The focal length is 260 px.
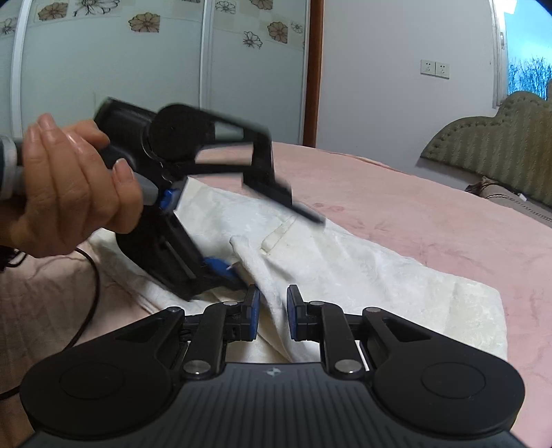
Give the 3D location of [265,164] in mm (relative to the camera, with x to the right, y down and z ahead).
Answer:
(-7, -45, 169)

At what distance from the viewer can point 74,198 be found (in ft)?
0.32

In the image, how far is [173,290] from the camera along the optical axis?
0.19 metres

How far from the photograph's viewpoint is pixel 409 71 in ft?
3.61

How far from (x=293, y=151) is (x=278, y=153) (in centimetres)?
6.2

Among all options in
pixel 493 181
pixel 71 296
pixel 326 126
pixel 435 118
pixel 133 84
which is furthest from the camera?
pixel 326 126

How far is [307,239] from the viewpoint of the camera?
0.872 feet

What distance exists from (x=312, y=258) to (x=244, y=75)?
1206 millimetres

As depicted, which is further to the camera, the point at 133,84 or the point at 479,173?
the point at 479,173

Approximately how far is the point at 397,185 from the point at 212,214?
1.435 feet

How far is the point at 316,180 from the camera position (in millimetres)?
524

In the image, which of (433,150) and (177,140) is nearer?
(177,140)

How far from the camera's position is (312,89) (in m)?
1.50

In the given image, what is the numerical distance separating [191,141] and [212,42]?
1092 millimetres

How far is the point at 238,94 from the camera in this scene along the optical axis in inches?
44.65

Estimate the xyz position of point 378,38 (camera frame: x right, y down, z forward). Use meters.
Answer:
(0.609, -1.149, 1.119)

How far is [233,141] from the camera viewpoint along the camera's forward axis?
0.17 meters

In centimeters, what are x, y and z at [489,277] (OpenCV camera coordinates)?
(28.1, 6.2, 24.9)

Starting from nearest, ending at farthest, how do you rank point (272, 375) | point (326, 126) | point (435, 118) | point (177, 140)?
point (272, 375), point (177, 140), point (435, 118), point (326, 126)

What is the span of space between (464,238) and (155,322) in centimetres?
44.2

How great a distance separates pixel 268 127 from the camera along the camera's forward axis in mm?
1390

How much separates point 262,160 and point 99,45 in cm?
92.8

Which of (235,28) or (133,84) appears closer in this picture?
(133,84)
